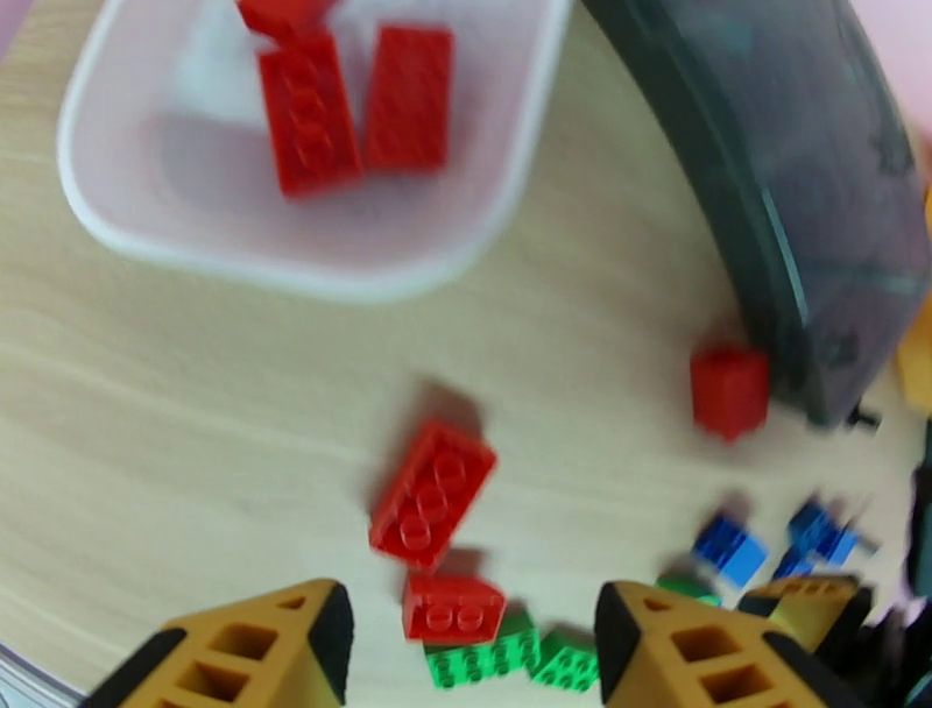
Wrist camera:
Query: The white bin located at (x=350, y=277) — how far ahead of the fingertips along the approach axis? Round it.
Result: About 7 centimetres, forward only.
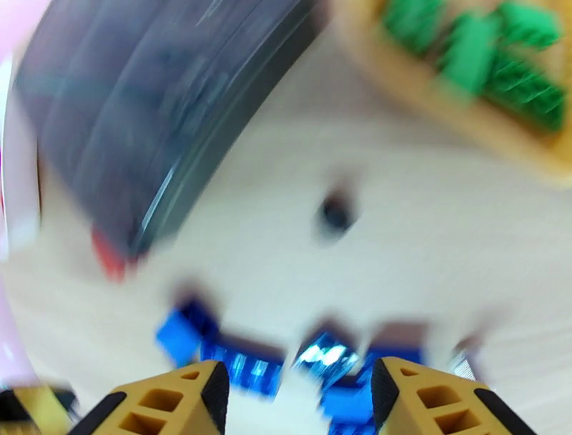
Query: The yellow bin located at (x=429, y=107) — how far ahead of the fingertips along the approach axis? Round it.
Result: About 12 centimetres, forward only.
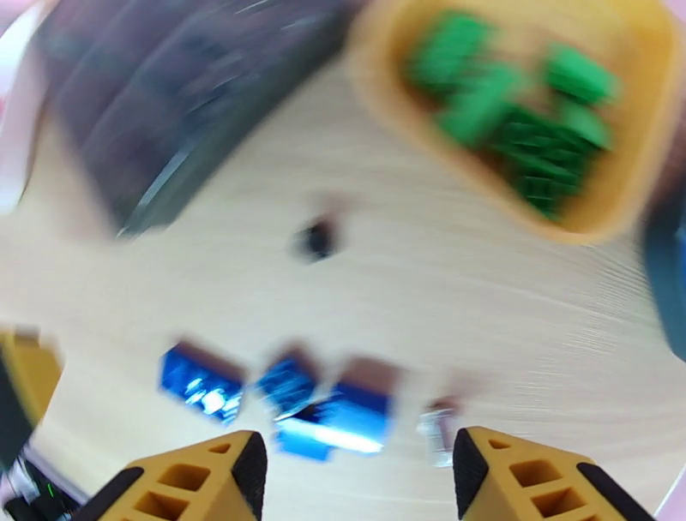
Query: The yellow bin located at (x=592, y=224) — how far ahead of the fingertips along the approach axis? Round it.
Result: About 9 centimetres, forward only.
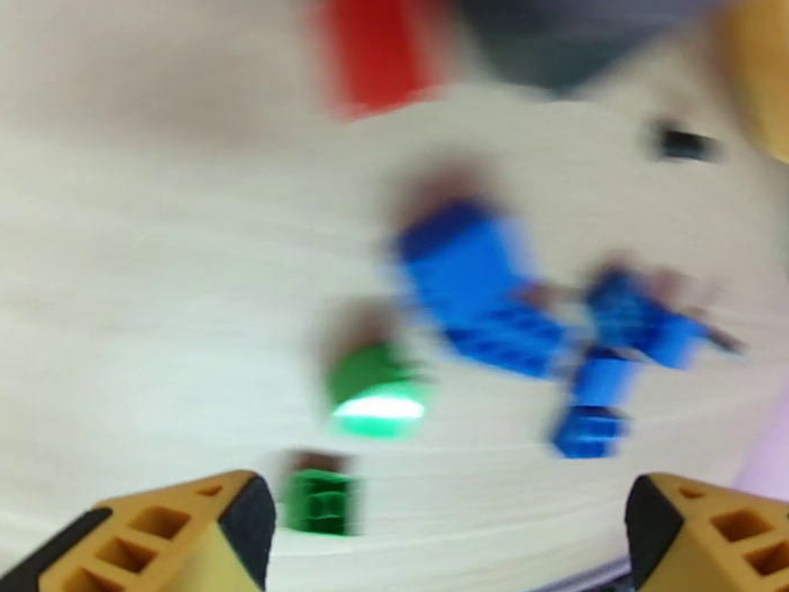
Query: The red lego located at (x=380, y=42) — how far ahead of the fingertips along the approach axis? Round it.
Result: About 9 centimetres, forward only.
